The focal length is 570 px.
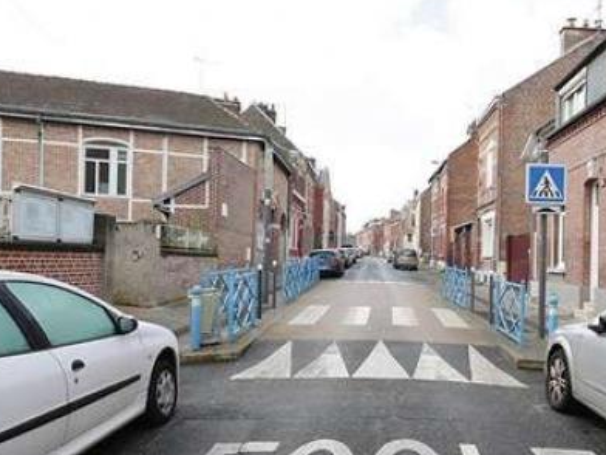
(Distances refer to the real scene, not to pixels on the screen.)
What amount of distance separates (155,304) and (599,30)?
21.9 m

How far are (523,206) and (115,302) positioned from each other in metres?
18.7

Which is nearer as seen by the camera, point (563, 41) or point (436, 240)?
point (563, 41)

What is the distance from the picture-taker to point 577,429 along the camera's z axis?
4973mm

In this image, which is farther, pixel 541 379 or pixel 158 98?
pixel 158 98

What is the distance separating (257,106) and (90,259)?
3469 cm

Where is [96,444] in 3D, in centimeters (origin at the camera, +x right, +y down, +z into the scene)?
(-145, 156, 447)

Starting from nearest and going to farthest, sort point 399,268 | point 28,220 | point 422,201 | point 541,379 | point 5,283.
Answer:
point 5,283 < point 541,379 < point 28,220 < point 399,268 < point 422,201

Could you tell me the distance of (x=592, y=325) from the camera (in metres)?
4.93

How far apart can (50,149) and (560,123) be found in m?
18.8

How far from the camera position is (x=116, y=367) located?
4.65 m

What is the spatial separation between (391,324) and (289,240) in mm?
24203

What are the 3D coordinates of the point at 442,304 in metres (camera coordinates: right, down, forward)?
(4.07, 2.21, 16.20)

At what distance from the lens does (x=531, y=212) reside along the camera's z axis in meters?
24.8

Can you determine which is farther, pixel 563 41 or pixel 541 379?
pixel 563 41

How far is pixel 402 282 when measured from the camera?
2628cm

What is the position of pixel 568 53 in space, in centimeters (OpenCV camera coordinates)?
(1180, -778, 2376)

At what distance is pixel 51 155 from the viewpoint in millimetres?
23743

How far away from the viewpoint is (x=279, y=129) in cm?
4593

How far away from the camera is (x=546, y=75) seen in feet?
82.2

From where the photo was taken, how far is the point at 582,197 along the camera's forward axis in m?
13.0

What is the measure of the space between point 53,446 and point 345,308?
36.5 ft

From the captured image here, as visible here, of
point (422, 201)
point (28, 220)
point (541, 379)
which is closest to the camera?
point (541, 379)
